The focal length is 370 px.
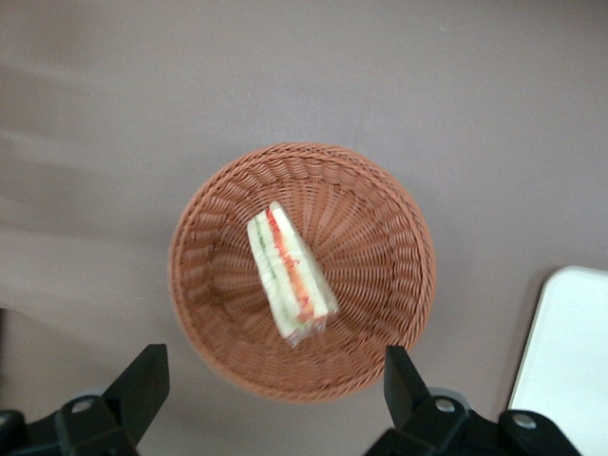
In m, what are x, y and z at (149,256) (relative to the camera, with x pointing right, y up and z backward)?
(-0.196, -0.029, -0.458)

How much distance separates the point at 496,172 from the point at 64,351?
58.8 centimetres

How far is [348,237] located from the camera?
1.423 feet

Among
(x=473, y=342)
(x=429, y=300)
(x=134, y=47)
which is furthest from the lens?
(x=473, y=342)

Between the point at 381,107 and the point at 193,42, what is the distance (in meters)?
0.230

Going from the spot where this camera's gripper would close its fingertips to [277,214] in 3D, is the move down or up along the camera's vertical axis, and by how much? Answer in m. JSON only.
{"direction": "up", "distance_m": 0.073}

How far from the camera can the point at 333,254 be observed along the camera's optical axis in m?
0.435

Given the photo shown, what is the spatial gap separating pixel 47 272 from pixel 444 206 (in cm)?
50.0

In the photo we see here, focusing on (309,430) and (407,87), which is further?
(309,430)

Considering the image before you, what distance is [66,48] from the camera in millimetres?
425

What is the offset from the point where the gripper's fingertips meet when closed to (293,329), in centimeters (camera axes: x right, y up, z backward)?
(0.0, -3.4, -16.8)

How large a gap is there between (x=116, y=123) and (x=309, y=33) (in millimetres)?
249

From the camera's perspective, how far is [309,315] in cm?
33.3

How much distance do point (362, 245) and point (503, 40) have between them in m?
0.283

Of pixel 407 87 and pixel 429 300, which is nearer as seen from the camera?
pixel 429 300

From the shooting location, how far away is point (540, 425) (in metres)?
0.093

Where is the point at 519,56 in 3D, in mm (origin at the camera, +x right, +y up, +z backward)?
(243, 202, -418)

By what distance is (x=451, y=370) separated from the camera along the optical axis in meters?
0.471

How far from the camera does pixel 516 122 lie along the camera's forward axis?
428 mm

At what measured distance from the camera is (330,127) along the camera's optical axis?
1.418 feet

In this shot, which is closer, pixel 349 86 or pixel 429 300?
pixel 429 300

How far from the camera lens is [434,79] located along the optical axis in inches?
16.65

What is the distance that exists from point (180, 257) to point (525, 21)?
467mm

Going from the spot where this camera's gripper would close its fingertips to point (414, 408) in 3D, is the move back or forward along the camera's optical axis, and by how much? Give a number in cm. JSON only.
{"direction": "back", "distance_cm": 5.3}

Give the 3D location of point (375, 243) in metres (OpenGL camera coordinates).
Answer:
(0.082, -0.013, -0.436)

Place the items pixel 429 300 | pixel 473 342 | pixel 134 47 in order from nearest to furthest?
pixel 429 300
pixel 134 47
pixel 473 342

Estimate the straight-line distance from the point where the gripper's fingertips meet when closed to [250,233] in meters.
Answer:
0.253
